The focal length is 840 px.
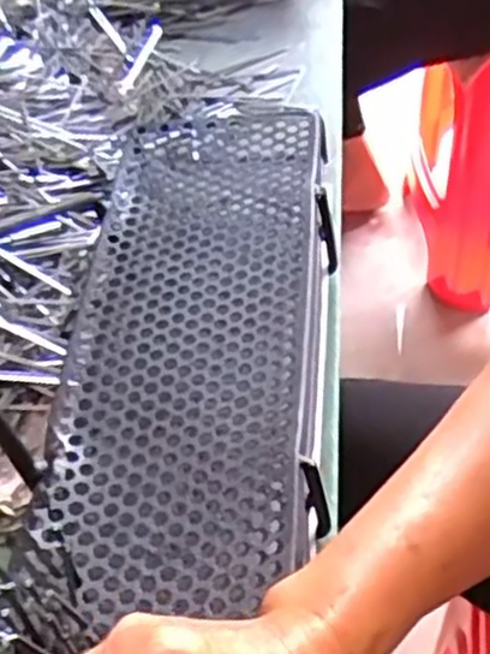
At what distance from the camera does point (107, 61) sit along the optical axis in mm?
882

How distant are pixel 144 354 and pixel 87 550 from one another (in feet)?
0.411

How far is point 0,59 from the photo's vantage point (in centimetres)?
86.4

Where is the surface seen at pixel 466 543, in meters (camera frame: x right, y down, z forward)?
(0.088, 0.086, 0.323)

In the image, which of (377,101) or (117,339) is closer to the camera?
(117,339)

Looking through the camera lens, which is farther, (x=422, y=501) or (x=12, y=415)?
(x=12, y=415)

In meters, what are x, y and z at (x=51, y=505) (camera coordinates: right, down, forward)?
(-0.098, 0.092, 0.440)

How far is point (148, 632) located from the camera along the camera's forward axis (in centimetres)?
26.1

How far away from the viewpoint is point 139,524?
430 mm

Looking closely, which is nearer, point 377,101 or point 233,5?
point 233,5

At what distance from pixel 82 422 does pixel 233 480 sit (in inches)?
3.84

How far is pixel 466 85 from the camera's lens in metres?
1.163

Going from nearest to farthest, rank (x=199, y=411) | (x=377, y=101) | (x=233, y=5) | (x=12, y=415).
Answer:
(x=199, y=411), (x=12, y=415), (x=233, y=5), (x=377, y=101)

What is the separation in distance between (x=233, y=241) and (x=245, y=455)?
173 millimetres

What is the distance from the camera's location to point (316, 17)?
922 millimetres

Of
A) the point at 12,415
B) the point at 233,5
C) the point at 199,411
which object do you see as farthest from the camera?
the point at 233,5

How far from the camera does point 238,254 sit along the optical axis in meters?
0.550

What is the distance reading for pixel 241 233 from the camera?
0.568 metres

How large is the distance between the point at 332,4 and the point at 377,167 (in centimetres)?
61.6

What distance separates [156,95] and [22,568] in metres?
0.541

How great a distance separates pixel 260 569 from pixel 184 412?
10.8cm

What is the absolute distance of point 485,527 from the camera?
0.329m

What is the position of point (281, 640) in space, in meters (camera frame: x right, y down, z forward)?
(0.013, 0.109, 0.288)
